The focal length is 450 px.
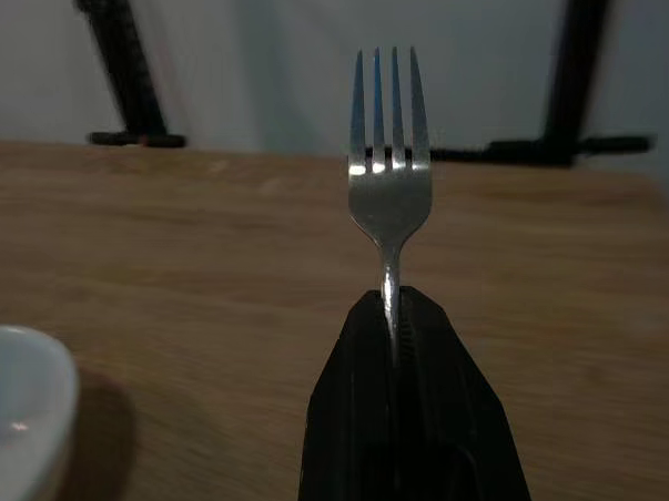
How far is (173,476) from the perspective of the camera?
8.04 inches

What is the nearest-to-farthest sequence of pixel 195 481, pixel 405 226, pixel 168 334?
pixel 405 226 → pixel 195 481 → pixel 168 334

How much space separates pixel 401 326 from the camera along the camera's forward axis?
86mm

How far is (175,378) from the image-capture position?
25.3 cm

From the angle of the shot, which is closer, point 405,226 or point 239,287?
point 405,226

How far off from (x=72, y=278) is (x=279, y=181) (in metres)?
0.205

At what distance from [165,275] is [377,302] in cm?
28.0

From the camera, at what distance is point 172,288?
12.79 inches

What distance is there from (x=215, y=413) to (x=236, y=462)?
0.031 m

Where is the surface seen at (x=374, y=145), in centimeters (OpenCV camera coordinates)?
(1.1, -2.9, 12.3)

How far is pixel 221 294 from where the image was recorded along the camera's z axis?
0.315 meters

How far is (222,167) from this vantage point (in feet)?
1.620

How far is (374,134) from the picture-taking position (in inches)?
4.72

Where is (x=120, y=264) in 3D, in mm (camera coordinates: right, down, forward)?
(-170, 11, 357)

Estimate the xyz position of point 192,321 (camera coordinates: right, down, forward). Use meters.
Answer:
(-0.092, 0.046, 0.293)

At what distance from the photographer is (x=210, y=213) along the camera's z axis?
415 mm

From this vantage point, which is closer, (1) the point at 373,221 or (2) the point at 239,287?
(1) the point at 373,221

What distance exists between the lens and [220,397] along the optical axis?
9.46 inches

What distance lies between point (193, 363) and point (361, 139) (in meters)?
0.187

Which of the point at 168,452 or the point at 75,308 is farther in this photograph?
the point at 75,308

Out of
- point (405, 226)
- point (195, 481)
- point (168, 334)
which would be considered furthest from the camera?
point (168, 334)

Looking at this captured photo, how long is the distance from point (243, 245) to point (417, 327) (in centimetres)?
29.7
